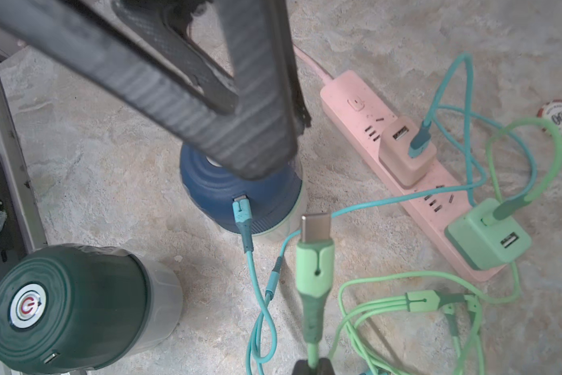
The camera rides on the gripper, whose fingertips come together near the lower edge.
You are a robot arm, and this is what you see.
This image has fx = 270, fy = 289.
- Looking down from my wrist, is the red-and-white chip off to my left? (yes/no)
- no
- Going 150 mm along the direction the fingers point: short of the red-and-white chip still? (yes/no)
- yes
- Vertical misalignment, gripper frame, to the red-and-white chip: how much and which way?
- 56 mm up
